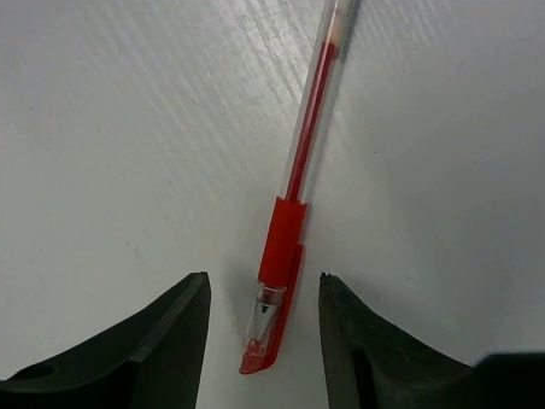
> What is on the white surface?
A clear pen with red ink and a red grip is lying on it.
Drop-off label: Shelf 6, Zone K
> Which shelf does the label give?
Shelf 6
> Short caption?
Gripper reaching for a pen
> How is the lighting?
It is rather dim, with soft, faint shadows.
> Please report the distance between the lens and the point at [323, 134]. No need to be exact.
15 centimeters
